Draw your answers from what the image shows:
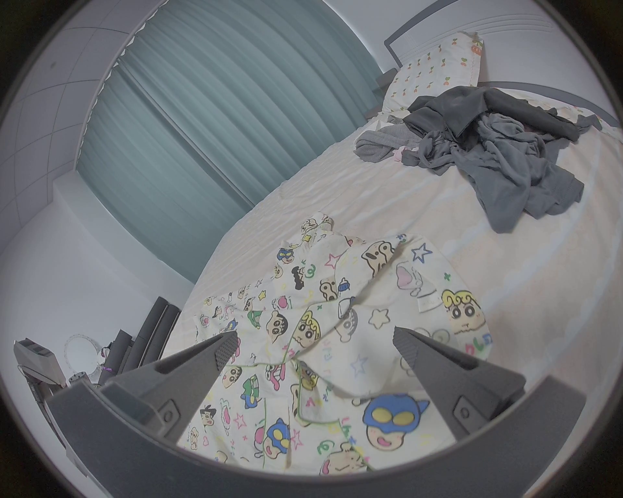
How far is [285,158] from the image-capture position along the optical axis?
134.2 centimetres

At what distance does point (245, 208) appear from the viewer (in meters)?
1.575

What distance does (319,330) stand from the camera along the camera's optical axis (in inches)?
7.48

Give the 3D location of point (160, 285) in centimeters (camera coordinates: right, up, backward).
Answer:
(-202.3, -48.1, -174.9)

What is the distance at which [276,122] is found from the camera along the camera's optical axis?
115.8cm

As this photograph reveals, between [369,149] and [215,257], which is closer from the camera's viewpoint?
[369,149]

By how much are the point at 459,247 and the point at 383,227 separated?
0.397 feet

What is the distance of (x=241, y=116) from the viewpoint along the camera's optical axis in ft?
3.603

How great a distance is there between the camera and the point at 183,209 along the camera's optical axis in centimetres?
151.2

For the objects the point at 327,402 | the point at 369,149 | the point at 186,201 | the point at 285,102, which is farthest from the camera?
the point at 186,201

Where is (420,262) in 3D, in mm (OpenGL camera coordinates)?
(118, -15, -162)

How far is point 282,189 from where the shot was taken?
3.489ft

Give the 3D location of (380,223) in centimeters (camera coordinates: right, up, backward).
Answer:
(11.6, 4.3, -26.8)

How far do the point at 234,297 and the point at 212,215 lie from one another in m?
1.502

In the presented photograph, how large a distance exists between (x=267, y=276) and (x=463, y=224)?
0.376m

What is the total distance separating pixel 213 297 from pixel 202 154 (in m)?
1.412

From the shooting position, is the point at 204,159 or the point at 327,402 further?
the point at 204,159

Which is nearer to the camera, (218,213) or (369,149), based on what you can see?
(369,149)

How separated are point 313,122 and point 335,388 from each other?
158.3cm

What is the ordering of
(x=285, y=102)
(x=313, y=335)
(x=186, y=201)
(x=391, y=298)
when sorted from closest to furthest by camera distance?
1. (x=391, y=298)
2. (x=313, y=335)
3. (x=285, y=102)
4. (x=186, y=201)

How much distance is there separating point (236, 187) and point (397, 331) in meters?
1.681

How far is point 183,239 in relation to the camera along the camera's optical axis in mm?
1727

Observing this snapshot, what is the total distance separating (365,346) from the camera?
0.469 ft
